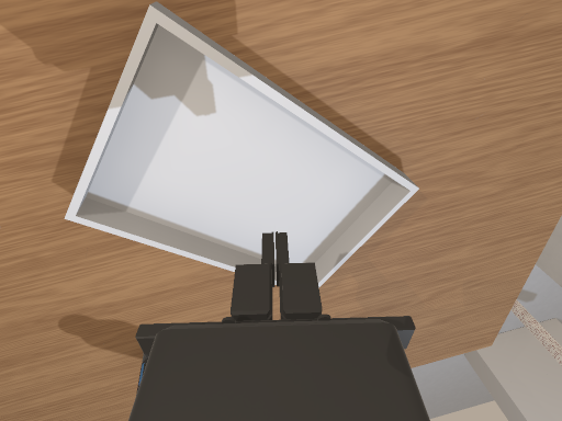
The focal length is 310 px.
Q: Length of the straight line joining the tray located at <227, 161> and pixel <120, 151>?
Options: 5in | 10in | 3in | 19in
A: 3in
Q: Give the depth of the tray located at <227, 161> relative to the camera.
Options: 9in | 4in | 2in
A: 9in
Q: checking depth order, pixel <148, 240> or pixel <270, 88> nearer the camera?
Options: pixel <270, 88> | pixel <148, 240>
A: pixel <270, 88>
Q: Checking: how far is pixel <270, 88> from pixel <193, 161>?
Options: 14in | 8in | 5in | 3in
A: 3in
